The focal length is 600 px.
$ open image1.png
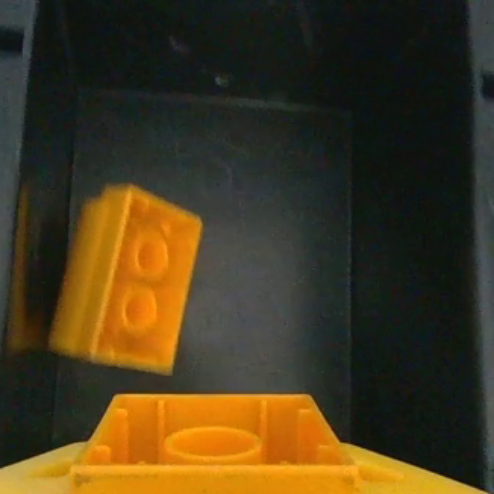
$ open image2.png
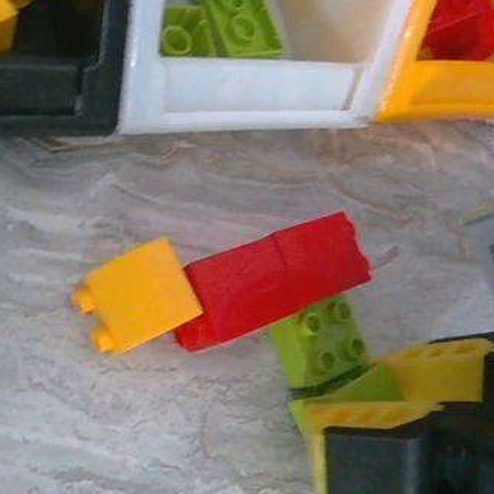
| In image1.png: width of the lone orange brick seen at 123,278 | 0.037m. |
